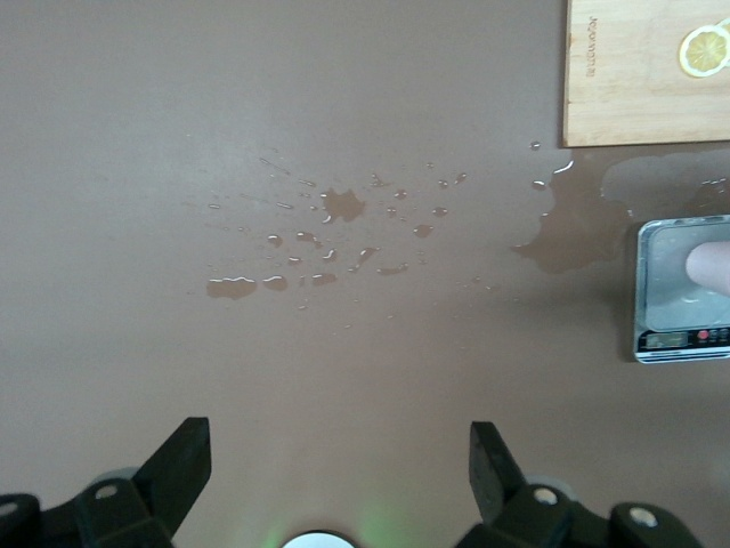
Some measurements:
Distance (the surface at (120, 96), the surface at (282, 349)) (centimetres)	40.6
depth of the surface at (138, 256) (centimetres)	62.3
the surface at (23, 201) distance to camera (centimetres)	60.9
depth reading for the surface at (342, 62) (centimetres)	56.9
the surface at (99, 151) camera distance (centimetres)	59.4
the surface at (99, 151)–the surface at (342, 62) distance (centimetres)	34.9
